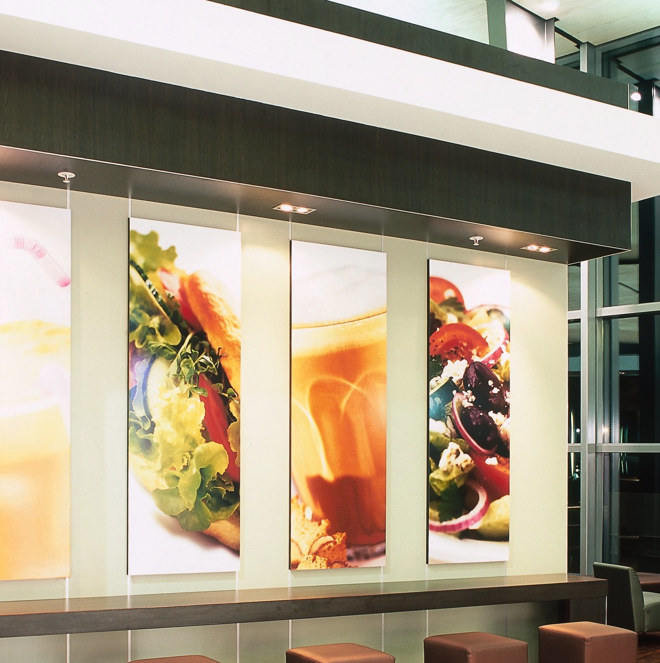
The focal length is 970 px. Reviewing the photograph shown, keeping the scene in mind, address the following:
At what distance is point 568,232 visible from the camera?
5788 mm

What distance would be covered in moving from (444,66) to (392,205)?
71 centimetres

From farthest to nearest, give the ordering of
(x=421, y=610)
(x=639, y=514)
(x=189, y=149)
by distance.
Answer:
1. (x=639, y=514)
2. (x=421, y=610)
3. (x=189, y=149)

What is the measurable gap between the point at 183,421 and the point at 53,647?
48.5 inches

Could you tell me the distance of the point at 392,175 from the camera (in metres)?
5.10

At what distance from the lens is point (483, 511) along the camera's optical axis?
581 centimetres

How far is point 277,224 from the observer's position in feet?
17.4

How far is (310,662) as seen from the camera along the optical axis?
14.0 feet

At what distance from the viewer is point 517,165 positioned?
5.63m

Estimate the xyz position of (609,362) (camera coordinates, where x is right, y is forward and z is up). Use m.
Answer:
(2.93, 10.29, -0.33)

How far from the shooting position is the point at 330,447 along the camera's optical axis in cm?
524

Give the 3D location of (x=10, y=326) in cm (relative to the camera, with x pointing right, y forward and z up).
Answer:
(-145, 442, 2)

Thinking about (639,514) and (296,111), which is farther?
(639,514)

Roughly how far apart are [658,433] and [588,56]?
12.8 feet

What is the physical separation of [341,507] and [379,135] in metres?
1.96

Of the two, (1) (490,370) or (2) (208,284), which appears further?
(1) (490,370)

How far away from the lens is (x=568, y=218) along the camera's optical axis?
229 inches

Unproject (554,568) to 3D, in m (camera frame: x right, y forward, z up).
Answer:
(1.45, 6.18, -1.53)

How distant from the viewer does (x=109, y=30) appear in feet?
13.2

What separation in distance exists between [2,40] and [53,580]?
7.66 feet

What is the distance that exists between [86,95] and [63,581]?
218 centimetres

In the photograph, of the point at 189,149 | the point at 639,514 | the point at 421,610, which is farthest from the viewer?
the point at 639,514

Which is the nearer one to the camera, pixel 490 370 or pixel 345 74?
pixel 345 74
